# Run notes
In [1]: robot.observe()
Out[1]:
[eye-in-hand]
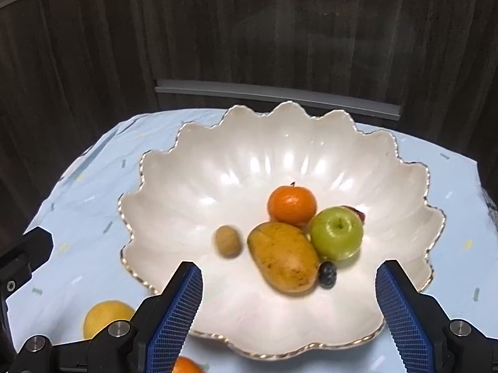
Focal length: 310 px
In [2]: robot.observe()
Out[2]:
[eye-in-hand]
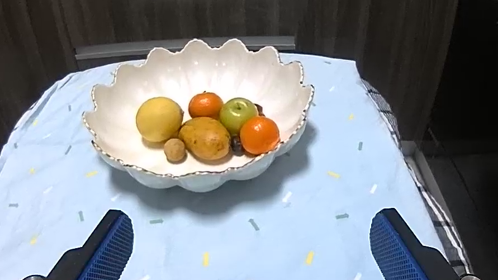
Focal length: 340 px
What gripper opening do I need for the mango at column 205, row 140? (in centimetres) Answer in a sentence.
It's about 6.5 cm across.
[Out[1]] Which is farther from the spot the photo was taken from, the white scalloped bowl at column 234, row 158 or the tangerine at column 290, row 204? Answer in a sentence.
I'd go with the white scalloped bowl.
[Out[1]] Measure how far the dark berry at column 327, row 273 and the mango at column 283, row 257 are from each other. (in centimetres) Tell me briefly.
Close to 4.2 cm.
